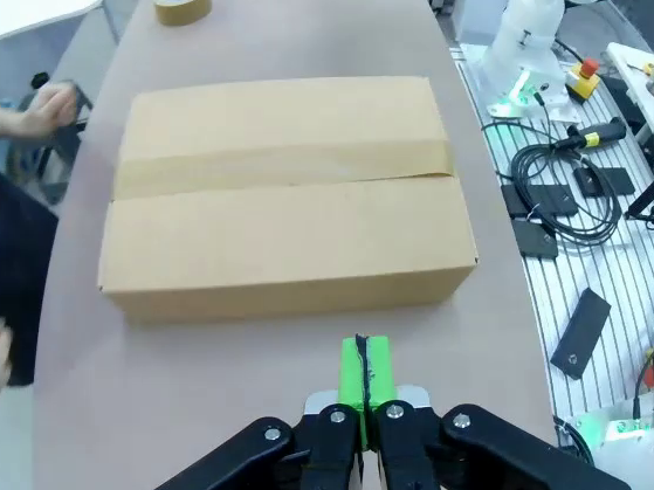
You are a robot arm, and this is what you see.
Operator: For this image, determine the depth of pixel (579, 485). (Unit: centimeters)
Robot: About 6.8cm
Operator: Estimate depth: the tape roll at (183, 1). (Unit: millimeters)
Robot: About 646mm
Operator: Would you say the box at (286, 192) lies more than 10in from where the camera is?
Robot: Yes
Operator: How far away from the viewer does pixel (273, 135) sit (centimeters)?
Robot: About 42.7cm
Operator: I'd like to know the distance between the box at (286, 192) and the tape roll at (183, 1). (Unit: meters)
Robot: About 0.510m
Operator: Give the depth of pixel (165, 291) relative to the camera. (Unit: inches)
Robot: About 14.0in
